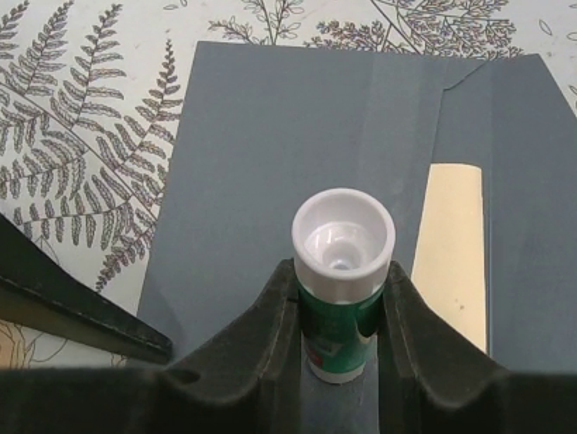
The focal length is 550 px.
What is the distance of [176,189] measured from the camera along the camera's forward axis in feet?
0.63

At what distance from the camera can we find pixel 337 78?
20.1cm

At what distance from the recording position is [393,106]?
0.20m

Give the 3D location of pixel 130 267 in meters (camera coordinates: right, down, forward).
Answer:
(-0.051, 0.016, 0.186)

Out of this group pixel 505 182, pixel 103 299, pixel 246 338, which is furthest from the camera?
pixel 505 182

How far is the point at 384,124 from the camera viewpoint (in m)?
0.19

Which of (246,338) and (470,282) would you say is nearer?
(246,338)

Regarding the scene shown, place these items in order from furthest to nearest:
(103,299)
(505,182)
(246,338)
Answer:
(505,182) → (103,299) → (246,338)

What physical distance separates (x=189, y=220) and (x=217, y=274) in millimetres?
21

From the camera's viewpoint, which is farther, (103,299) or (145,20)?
(145,20)

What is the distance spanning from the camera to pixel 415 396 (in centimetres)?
6.5

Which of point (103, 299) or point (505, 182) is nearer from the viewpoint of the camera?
point (103, 299)

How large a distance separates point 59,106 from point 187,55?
0.163 feet

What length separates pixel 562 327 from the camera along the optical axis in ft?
0.52

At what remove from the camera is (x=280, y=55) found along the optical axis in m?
0.21

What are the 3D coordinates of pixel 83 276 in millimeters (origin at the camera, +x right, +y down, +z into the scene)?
(-65, 19, 186)

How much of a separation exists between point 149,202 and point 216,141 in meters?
0.03

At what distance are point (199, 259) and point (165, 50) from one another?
0.09 m

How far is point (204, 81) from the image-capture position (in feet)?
0.68

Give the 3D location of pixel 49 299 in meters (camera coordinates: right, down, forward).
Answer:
(-0.057, 0.020, 0.140)

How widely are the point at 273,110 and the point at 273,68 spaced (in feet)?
0.06

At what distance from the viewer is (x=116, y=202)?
194 millimetres

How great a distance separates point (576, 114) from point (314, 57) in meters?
0.10
